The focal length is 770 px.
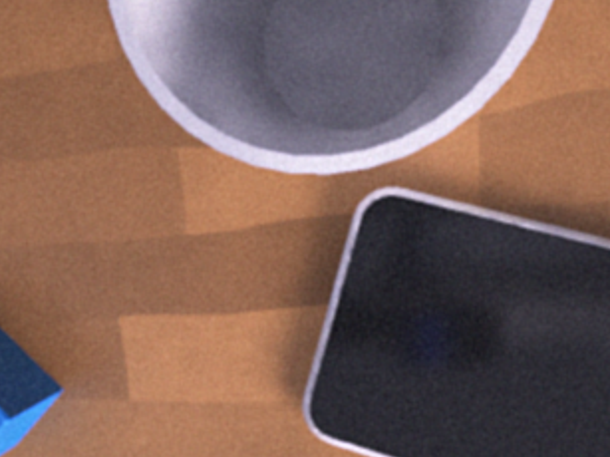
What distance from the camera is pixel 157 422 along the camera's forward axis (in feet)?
0.771

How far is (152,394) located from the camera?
0.771 ft

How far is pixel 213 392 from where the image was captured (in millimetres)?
233

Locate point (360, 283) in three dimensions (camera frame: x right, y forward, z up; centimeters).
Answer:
(1.5, 21.8, -1.6)

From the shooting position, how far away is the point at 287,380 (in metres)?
0.230

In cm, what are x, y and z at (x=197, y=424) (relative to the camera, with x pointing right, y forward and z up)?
(-3.3, 23.4, -6.1)

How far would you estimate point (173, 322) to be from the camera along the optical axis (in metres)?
0.233

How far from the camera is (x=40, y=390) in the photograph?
227mm

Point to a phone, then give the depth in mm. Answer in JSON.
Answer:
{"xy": [597, 384], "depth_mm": 212}

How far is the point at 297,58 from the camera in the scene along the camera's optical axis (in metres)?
0.222

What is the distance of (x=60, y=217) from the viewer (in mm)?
236
